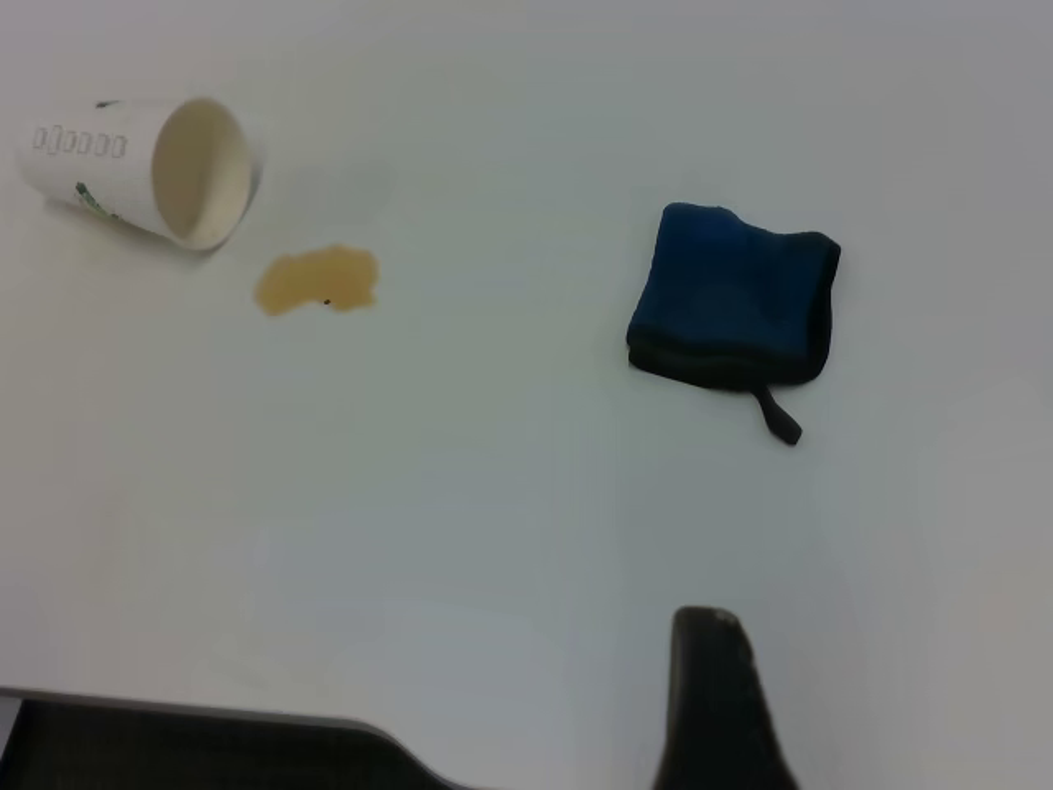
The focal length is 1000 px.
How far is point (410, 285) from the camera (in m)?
0.594
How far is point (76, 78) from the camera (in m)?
0.713
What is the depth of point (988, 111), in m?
0.645
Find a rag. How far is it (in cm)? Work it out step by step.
Location: (732, 295)
Opposite edges: (644, 290), (828, 346)
Apparent size = √((828 − 644)² + (346 − 290)²) = 192 px
Physical size ≈ 10.3 cm
Distance from the camera = focal length × physical size ÷ apparent size = 1000 × 10.3 ÷ 192 = 53.6 cm
